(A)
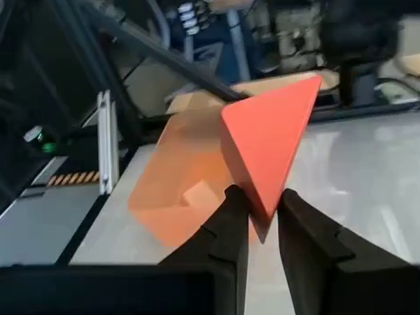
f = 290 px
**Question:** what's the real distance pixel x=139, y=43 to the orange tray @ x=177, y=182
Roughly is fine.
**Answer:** 19 centimeters.

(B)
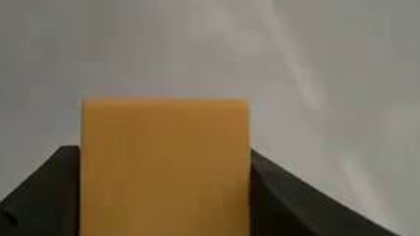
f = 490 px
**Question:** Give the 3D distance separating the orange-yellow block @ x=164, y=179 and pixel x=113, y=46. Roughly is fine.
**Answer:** 18 centimeters.

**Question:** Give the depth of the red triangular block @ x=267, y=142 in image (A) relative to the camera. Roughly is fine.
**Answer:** 9 centimeters.

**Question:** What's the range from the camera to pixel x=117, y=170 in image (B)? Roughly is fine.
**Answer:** 9 centimeters.

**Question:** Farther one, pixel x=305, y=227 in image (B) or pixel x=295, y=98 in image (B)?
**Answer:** Pixel x=295, y=98 in image (B).

